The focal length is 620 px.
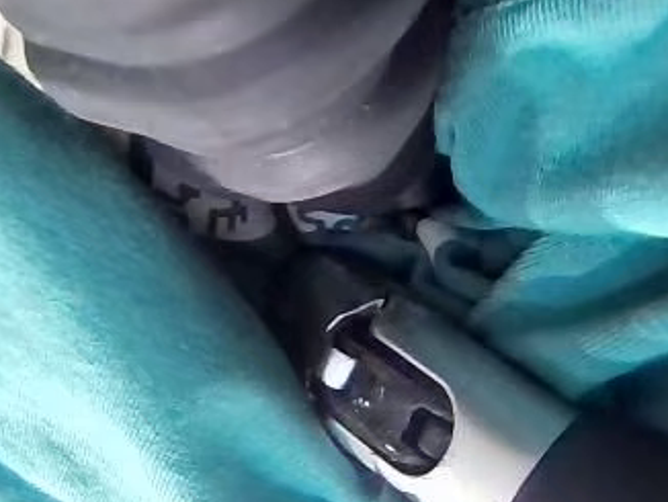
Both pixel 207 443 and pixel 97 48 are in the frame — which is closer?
pixel 97 48

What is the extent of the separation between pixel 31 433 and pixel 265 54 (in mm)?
75

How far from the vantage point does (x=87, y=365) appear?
3.47 inches

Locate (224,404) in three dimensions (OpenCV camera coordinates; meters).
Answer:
(-0.015, 0.022, 0.089)

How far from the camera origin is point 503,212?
7.3 cm

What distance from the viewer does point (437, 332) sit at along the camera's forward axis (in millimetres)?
82

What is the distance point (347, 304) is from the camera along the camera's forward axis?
0.286 ft

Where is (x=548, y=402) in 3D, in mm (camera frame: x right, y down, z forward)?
(28, 20, 77)

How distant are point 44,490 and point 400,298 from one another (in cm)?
7.4

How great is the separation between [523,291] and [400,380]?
2.0 cm

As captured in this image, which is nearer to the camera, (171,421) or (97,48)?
(97,48)

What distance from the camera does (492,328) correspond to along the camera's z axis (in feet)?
0.26

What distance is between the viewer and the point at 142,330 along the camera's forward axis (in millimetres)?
86

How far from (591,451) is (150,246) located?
0.205 ft

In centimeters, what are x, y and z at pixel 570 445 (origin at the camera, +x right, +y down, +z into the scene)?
(3.0, 2.4, 7.5)

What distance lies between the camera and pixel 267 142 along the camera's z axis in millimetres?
72

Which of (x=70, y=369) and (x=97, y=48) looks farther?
(x=70, y=369)

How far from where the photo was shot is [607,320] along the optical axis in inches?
2.88

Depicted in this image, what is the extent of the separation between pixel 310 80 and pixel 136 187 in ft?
0.10

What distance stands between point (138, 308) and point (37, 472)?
0.04 meters

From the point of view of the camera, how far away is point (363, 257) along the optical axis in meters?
0.09
